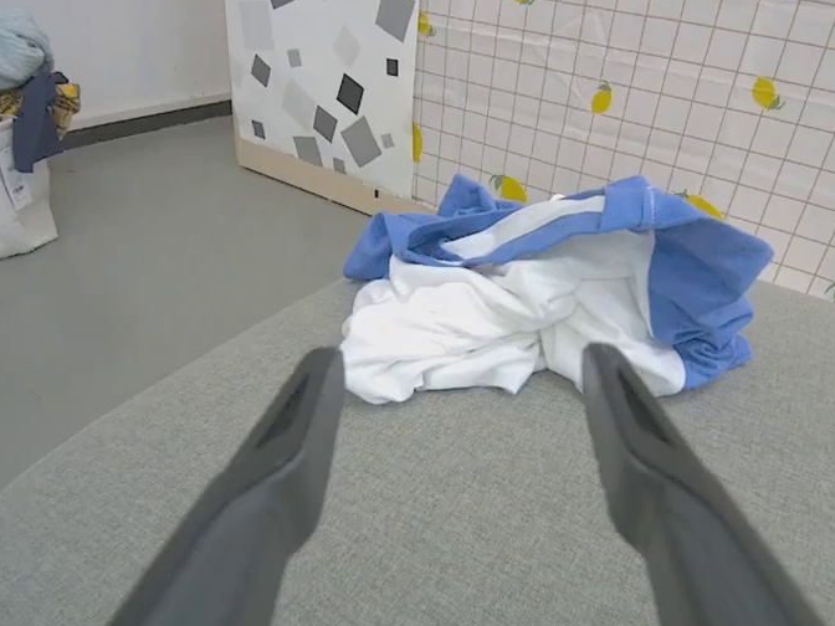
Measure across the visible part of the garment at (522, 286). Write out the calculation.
Physical span ≈ 21.2 cm
Edge pixels: (360, 291), (753, 280)
Span in the image = √((753 - 360)² + (291 - 280)²) = 393 px
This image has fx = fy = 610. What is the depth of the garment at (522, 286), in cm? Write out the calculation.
Depth = focal length · physical span / span in the image = 610 · 21.2 / 393 = 32.9 cm
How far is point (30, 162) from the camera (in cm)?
110.0
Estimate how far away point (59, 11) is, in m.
1.474
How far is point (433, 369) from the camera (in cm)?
32.7
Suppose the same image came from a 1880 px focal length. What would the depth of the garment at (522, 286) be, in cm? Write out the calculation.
Depth = focal length · physical span / span in the image = 1880 · 21.2 / 393 = 101.4 cm
